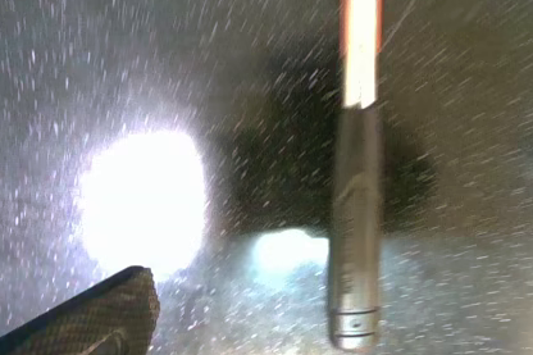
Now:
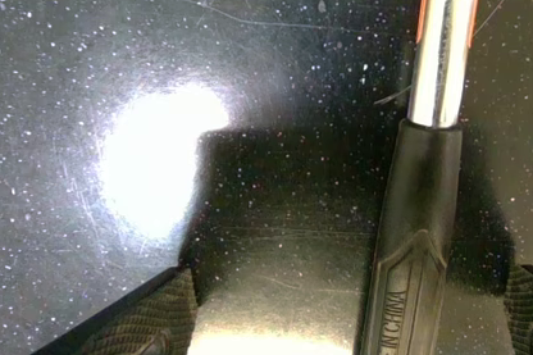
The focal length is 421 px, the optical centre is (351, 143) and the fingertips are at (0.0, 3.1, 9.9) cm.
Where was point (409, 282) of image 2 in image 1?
[355, 211]
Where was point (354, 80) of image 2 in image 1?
[311, 103]
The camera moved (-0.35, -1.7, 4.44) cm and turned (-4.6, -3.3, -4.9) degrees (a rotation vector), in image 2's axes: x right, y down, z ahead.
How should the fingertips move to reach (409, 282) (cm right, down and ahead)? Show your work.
Match in image 1: (355, 211)
Lens distortion: small
Corrected for the turn = (355, 211) rotated by (4.6, 3.3, 4.9) degrees = (375, 178)
Parallax in y = 178 − 282 = -104 px
Pixels from centre = 178 − 143 = 35 px
Depth = (focal length × move down − pixels from centre × move ahead) ÷ parallax = (421 × (-1.7) − 35 × 4.44) ÷ (-104) = (-715.7 − 155.4) ÷ (-104) = -871.1 ÷ (-104) = 8.4 cm
Right of the camera = (x − centre x) × depth ÷ focal length = (409 − 351) × 8.4 ÷ 421 = 1.2 cm
Down from the camera = (y − centre y) × depth ÷ focal length = (282 − 143) × 8.4 ÷ 421 = 2.8 cm
Offset = (right, down, depth) − fingertips = (1.2, 2.8, 8.4) − (0.0, 3.1, 9.9) = (1.2, -0.3, -1.5) cm
Would closing now pinch that exact spot? maybe
